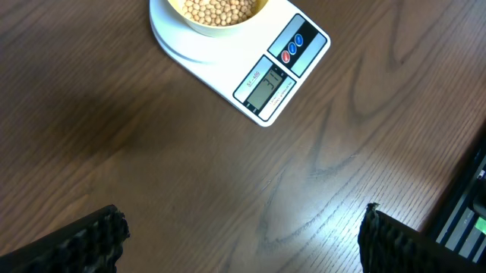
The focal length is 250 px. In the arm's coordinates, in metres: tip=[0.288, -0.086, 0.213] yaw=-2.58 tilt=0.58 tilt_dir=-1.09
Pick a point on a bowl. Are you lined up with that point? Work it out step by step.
Bowl: at (209, 30)
Where the gripper would land: (234, 184)
Error right in the picture: about -0.031 m
Error up in the picture: about 0.165 m
Picture right, in the arm's axes = (cos(yaw), sin(yaw)) = (cos(-2.58), sin(-2.58)) = (-0.846, -0.533)
Picture up, in the arm's axes = (-sin(yaw), cos(yaw)) = (0.533, -0.846)
Move = error right * picture right + error up * picture up = -0.031 * (-0.846, -0.533) + 0.165 * (0.533, -0.846) = (0.114, -0.123) m
New position = tip + move = (0.288, -0.086) + (0.114, -0.123) = (0.402, -0.209) m
Length of the move = sqrt(0.114^2 + (-0.123)^2) = 0.168 m
Lined up (within 0.02 m)? 0.168 >= 0.02, so no
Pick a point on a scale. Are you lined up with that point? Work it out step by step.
Scale: at (255, 64)
Where the gripper would land: (234, 184)
Error right in the picture: about 0.023 m
Error up in the picture: about 0.149 m
Picture right, in the arm's axes = (cos(yaw), sin(yaw)) = (cos(-2.58), sin(-2.58)) = (-0.846, -0.533)
Picture up, in the arm's axes = (-sin(yaw), cos(yaw)) = (0.533, -0.846)
Move = error right * picture right + error up * picture up = 0.023 * (-0.846, -0.533) + 0.149 * (0.533, -0.846) = (0.060, -0.138) m
New position = tip + move = (0.288, -0.086) + (0.060, -0.138) = (0.348, -0.224) m
Length of the move = sqrt(0.060^2 + (-0.138)^2) = 0.150 m
Lined up (within 0.02 m)? 0.150 >= 0.02, so no
